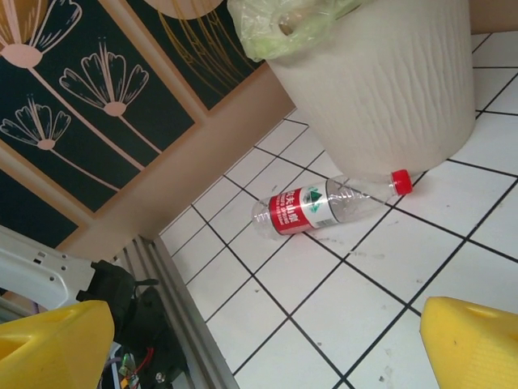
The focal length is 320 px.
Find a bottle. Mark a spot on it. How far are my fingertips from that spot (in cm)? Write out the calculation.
Where the fingertips would meet: pixel (265, 316), depth ≈ 9.3 cm
Bottle: pixel (338, 200), depth ≈ 42.8 cm
Ahead = object depth - fingertip depth = 42.8 - 9.3 = 33.5 cm
Right of the fingertips ≈ 10.5 cm
Down from the fingertips ≈ -3.1 cm
Total distance = sqrt(ahead^2 + right^2 + down^2) = sqrt(33.5^2 + 10.5^2 + (-3.1)^2) = 35.2 cm
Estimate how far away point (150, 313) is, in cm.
48.8
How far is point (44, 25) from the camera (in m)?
0.565
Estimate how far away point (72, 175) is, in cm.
66.2
